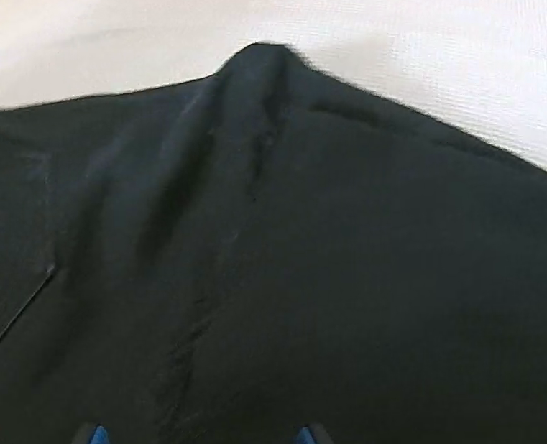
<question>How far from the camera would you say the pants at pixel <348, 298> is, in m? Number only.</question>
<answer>0.145</answer>
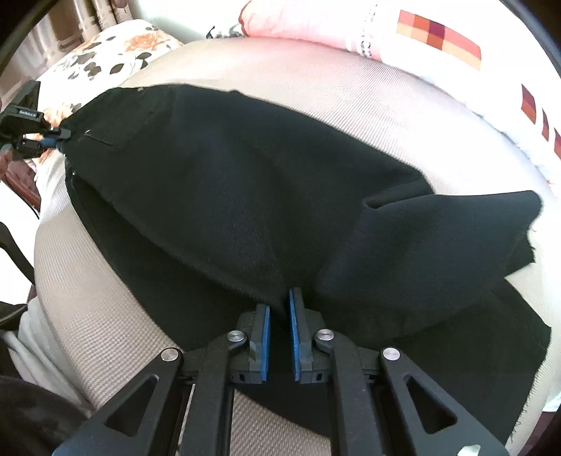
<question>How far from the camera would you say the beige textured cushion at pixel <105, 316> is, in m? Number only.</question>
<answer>0.135</answer>
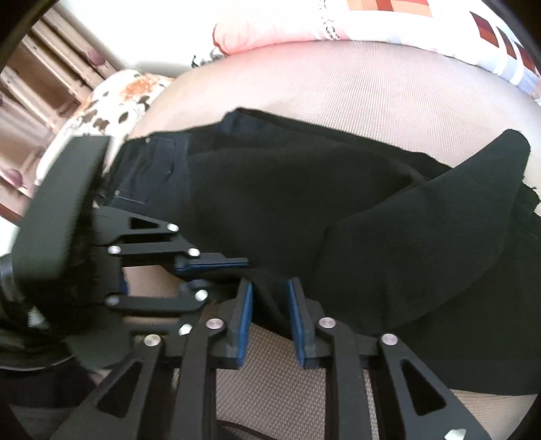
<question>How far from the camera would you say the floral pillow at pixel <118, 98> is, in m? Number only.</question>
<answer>0.486</answer>
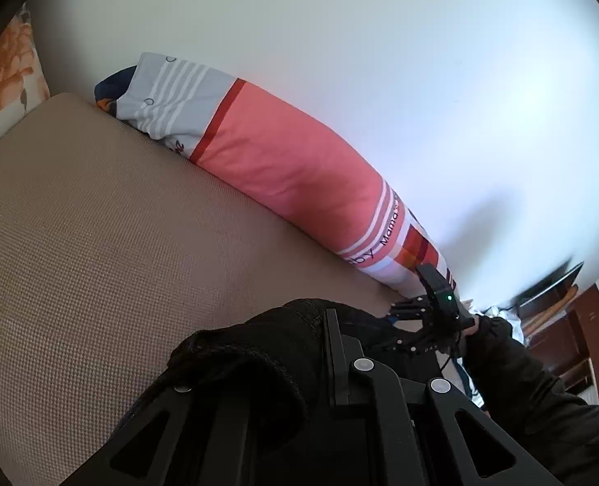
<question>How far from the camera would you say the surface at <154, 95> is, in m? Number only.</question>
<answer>0.244</answer>
